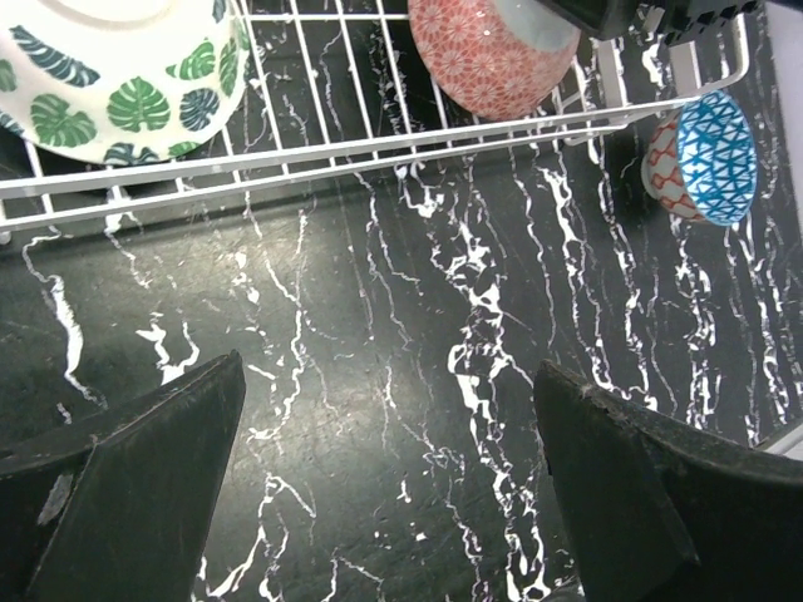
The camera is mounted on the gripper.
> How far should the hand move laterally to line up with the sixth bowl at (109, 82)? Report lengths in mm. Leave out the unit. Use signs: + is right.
-102
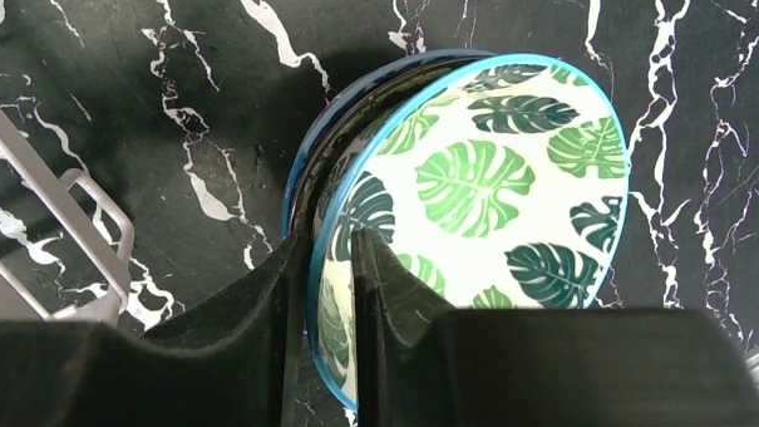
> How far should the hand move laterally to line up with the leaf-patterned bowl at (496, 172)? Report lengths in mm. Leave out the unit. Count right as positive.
+62
